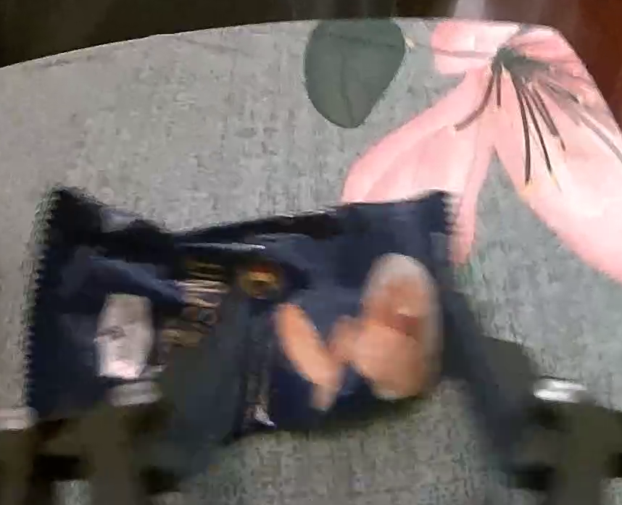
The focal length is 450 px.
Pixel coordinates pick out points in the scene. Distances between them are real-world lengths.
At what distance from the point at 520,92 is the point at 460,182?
6.3 cm

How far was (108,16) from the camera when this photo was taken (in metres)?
0.41

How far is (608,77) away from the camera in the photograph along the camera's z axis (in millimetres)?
923

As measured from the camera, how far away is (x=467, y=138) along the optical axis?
16.1 cm

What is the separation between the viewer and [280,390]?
12.1 cm

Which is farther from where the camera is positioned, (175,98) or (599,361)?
(175,98)

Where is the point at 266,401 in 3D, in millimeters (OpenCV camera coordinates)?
(-13, 42, 120)

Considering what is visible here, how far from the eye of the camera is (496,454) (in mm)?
109

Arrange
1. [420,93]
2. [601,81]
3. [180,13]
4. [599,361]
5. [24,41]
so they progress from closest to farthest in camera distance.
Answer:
[599,361] < [420,93] < [180,13] < [24,41] < [601,81]

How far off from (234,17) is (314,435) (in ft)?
1.24

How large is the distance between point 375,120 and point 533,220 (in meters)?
0.07

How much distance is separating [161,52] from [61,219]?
0.10 meters

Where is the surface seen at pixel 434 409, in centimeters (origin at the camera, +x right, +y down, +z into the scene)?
(3.4, 4.5, 11.7)

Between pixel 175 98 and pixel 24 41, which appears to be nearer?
pixel 175 98

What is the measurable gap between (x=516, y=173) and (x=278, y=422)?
0.12 meters

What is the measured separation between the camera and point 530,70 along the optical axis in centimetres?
17.8

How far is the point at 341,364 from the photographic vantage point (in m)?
0.12

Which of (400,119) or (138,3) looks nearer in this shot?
(400,119)

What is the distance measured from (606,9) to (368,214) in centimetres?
153.3

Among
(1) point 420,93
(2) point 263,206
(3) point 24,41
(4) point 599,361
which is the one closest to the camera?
(4) point 599,361

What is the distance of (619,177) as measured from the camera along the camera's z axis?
148mm

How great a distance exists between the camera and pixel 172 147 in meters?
0.17

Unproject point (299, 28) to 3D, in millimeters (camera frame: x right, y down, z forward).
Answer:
(-7, -109, 199)
